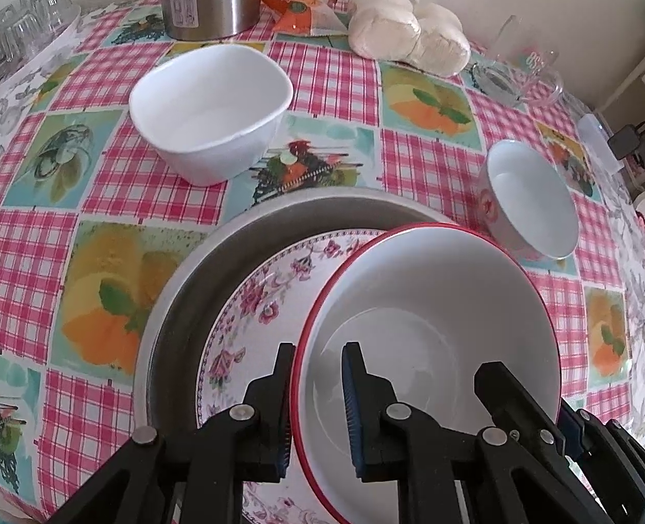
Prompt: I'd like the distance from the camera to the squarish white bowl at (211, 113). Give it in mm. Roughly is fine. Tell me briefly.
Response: Maybe 246 mm.

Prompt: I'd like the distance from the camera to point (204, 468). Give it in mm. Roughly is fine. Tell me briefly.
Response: Maybe 56 mm.

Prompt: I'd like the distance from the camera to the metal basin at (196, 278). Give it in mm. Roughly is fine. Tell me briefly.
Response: Maybe 141 mm.

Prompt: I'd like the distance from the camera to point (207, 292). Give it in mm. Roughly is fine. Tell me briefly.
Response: Maybe 141 mm.

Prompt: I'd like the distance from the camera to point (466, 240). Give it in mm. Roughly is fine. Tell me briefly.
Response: Maybe 114 mm.

